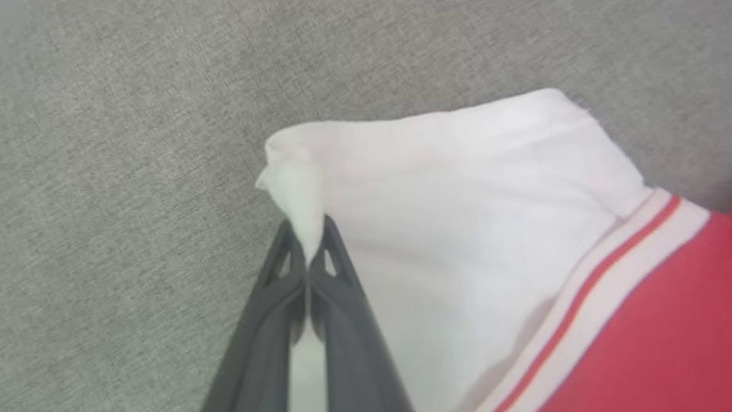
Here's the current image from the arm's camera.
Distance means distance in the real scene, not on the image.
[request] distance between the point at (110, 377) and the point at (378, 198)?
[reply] 116 millimeters
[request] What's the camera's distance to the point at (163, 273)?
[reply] 132 millimeters
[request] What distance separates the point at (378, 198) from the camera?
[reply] 136 millimeters
